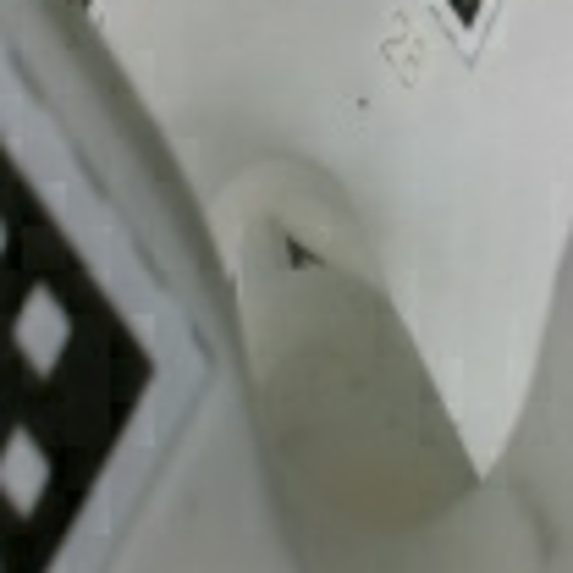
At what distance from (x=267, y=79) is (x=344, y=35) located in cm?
1.7

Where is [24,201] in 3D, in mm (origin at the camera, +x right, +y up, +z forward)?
(-16, 3, 55)

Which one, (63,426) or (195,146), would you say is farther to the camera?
(195,146)

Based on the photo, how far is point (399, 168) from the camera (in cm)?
18.7

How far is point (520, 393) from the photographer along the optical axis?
0.20 metres

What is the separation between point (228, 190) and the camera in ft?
0.60

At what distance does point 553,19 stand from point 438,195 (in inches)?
1.27

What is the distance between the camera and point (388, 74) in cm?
18.5

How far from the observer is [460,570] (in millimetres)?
68

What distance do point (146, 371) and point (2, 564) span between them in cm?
1.2

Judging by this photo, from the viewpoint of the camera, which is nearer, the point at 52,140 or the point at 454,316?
the point at 52,140

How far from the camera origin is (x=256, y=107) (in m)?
0.18

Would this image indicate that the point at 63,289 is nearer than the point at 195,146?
Yes

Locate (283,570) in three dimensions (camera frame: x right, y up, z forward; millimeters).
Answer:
(0, -11, 62)

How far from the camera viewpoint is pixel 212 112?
0.18m

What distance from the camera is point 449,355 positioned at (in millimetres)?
194

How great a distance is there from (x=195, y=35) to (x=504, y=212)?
0.230 ft

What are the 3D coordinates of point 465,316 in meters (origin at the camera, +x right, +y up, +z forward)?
(0.040, -0.004, 0.193)

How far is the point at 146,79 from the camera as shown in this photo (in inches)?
7.07
